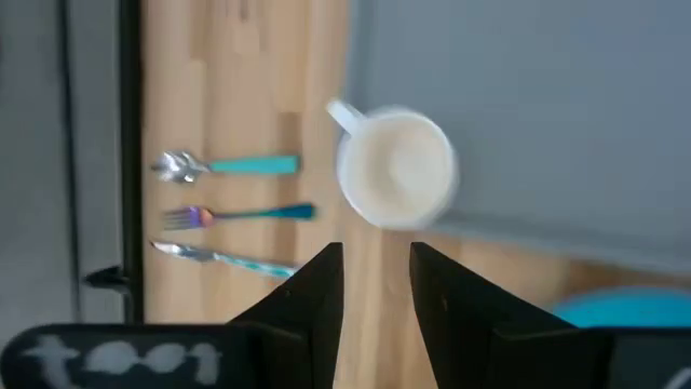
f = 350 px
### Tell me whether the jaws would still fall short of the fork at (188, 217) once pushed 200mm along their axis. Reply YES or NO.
YES

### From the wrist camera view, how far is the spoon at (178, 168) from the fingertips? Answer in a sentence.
The spoon at (178, 168) sits 381mm from the gripper's fingertips.

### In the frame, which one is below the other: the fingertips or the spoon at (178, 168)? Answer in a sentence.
The fingertips appear below the spoon at (178, 168) in the frame.

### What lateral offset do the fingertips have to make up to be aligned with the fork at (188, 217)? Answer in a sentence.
I need to move sideways to line up with the fork at (188, 217), and the move is 213mm left.

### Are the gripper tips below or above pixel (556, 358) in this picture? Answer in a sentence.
In the picture, the gripper tips are above pixel (556, 358).

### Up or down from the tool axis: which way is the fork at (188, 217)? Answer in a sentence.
To aim directly at the fork at (188, 217), the end effector must shift, in its own frame, down.

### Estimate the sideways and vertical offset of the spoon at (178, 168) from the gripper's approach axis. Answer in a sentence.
The in-plane displacement from the gripper axis to the spoon at (178, 168) amounts to 215mm left and 54mm down.

